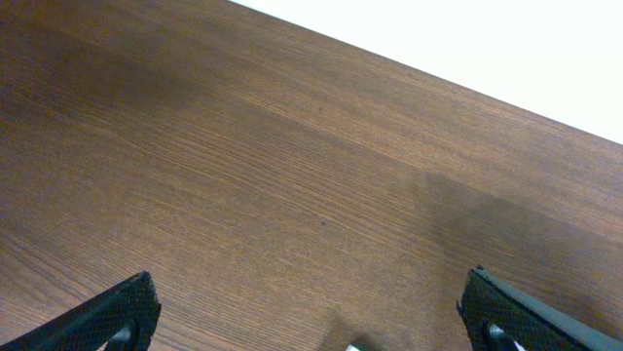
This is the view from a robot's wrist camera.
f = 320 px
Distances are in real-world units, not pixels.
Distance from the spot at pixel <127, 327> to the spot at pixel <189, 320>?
9.8in.
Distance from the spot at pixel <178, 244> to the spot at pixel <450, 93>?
15.5in.
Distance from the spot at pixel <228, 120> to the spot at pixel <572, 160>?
17.8in.
